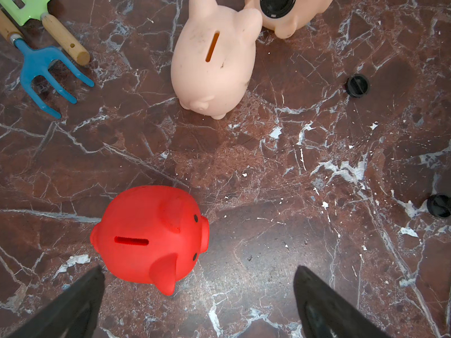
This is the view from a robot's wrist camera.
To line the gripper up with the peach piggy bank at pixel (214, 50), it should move 1.7 cm right and 10.2 cm up.
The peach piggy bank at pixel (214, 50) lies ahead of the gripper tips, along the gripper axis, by 16.3 cm.
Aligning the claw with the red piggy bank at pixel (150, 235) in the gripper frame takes 4.3 cm left and 4.2 cm down.
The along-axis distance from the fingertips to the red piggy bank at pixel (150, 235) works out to 6.9 cm.
